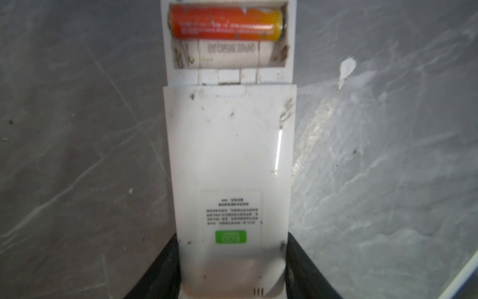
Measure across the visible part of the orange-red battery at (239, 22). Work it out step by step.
Actual size ≈ 4.5 cm
Endpoints: (169, 21), (284, 24)
Size in the image = √((284 − 169)² + (24 − 21)²) = 115 px
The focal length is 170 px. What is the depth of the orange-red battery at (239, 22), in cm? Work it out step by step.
Depth = focal length × actual size / size in the image = 170 × 4.5 / 115 = 6.7 cm
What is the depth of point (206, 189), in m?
0.076
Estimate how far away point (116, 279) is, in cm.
10.7
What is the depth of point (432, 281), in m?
0.105
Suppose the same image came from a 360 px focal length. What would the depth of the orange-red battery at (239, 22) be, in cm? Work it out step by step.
Depth = focal length × actual size / size in the image = 360 × 4.5 / 115 = 14.1 cm
